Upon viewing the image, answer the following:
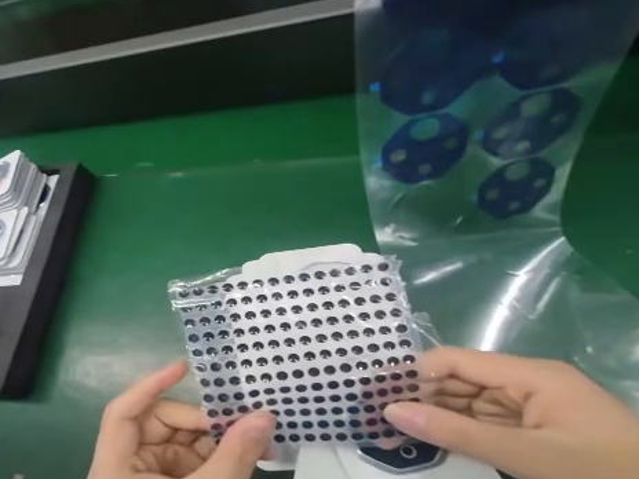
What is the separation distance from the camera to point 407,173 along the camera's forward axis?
27.4cm

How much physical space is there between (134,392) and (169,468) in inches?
2.59

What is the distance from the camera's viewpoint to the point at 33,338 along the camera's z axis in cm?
30.8

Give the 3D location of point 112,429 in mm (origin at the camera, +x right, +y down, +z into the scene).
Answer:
(-101, 126, 194)

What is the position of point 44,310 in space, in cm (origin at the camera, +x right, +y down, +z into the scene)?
(-23.0, 8.0, 32.2)

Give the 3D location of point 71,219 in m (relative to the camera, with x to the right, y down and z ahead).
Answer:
(-0.238, -0.027, 0.382)

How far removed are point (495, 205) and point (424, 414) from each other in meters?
0.172

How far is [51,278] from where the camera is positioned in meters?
0.336

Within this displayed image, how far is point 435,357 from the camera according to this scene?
232 mm

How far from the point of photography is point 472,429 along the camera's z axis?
0.701ft

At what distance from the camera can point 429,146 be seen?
0.269 m

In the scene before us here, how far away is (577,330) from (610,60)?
0.192 meters

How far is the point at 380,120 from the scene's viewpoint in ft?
0.810

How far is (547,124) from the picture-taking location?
0.286m

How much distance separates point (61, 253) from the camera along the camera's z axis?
357 mm
